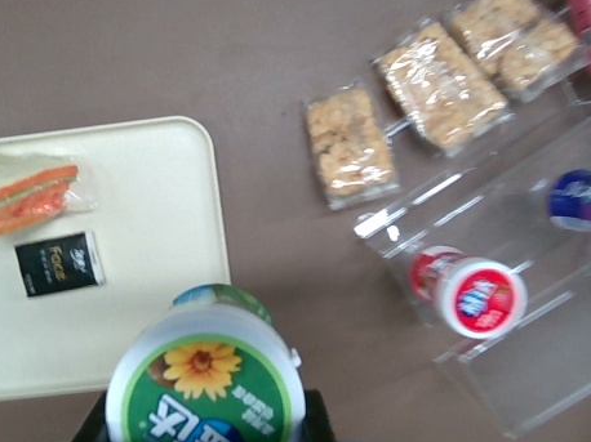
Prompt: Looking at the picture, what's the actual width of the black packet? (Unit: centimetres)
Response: 5.3

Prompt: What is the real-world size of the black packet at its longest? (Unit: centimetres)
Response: 7.6

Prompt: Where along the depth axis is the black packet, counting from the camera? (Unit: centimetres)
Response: 48.1

